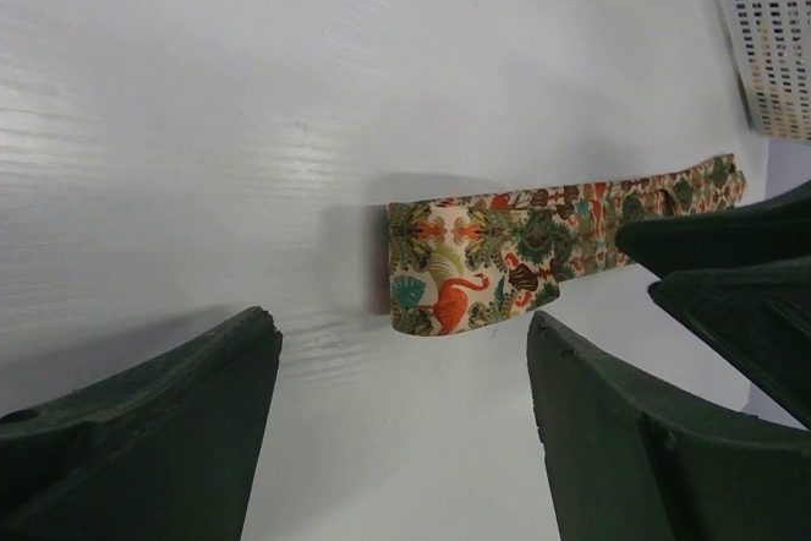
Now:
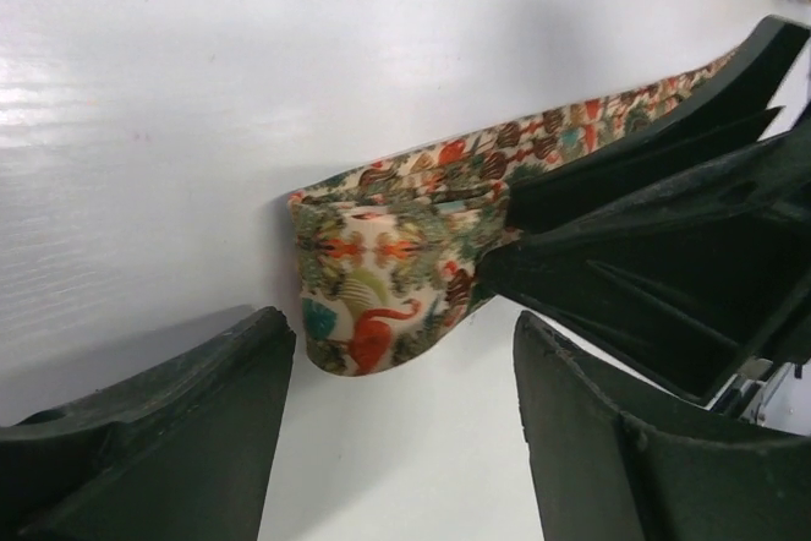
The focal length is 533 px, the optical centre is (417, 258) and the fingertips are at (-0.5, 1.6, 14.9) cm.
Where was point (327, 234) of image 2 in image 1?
[417, 220]
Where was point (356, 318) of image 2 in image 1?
[440, 286]
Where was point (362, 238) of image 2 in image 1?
[443, 221]
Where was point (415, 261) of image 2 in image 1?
[483, 242]
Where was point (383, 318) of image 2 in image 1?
[460, 287]
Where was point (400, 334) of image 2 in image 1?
[474, 302]
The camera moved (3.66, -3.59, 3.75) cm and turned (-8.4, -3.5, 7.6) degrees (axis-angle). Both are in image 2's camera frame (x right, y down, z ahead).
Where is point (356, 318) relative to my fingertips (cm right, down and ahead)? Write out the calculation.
In image 1: (440, 286)
Lens distortion: small
With the camera's turn undone = (440, 286) rotated by (8.4, 3.5, -7.6) degrees = (471, 202)
Parallax in y = 202 - 318 = -116 px
Pixels from centre = 202 - 258 = -56 px
Depth = (focal length * move down - pixels from centre * move ahead) / parallax = (533 * (-3.59) - (-56) * 3.75) / (-116) = (-1913.47 - (-210)) / (-116) = -1703.47 / (-116) = 14.7 cm
Right of the camera = (x - centre x) * depth / focal length = (356 - 417) * 14.7 / 533 = -1.7 cm
Down from the camera = (y - centre y) * depth / focal length = (318 - 258) * 14.7 / 533 = 1.7 cm
From the fingertips = (right, down, depth) - fingertips = (-1.7, 1.7, 14.7) - (-0.5, 1.6, 14.9) = (-1.2, 0.1, -0.2) cm
If I closed now, would that point be between the fingertips? yes
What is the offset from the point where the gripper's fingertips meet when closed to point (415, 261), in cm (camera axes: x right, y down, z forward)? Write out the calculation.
In image 1: (483, 242)
Lens distortion: small
With the camera's turn undone = (483, 242) rotated by (8.4, 3.5, -7.6) degrees = (510, 151)
Parallax in y = 151 - 261 = -110 px
Pixels from centre = 151 - 258 = -107 px
Depth = (focal length * move down - pixels from centre * move ahead) / parallax = (533 * (-3.59) - (-107) * 3.75) / (-110) = (-1913.47 - (-401.25)) / (-110) = -1512.22 / (-110) = 13.7 cm
Right of the camera = (x - centre x) * depth / focal length = (415 - 417) * 13.7 / 533 = -0.1 cm
Down from the camera = (y - centre y) * depth / focal length = (261 - 258) * 13.7 / 533 = 0.1 cm
From the fingertips = (right, down, depth) - fingertips = (-0.1, 0.1, 13.7) - (-0.5, 1.6, 14.9) = (0.4, -1.5, -1.2) cm
If I closed now, would that point be between the fingertips? no
